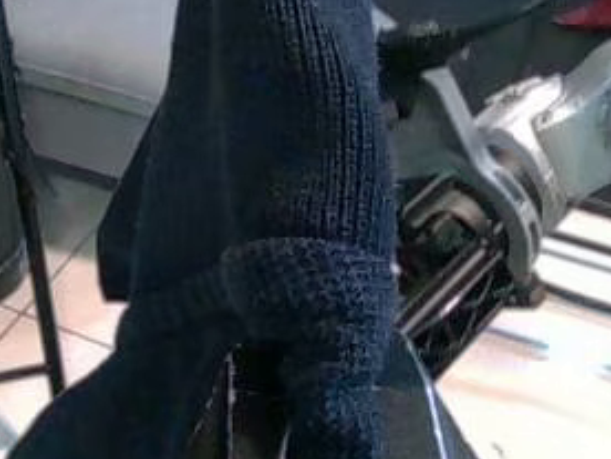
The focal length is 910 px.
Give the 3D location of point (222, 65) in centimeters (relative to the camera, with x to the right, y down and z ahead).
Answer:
(-0.9, -1.7, 9.3)

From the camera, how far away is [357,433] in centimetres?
7.6

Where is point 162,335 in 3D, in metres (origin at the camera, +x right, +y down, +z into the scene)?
(-0.020, 0.015, 0.122)

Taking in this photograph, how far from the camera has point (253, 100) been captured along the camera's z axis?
0.295 feet

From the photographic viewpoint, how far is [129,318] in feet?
0.42

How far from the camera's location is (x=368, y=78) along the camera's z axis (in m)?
0.09

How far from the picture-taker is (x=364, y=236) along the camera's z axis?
0.282 feet

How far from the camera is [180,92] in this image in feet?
0.36

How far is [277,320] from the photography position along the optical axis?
8.2 centimetres

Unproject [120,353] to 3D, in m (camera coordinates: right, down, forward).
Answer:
(-0.028, 0.018, 0.131)

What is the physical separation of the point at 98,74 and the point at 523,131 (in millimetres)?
840

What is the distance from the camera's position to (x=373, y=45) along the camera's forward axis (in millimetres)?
95

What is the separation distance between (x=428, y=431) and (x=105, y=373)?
6.7 centimetres

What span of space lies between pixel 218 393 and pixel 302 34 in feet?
0.12

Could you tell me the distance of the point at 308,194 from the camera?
0.282ft
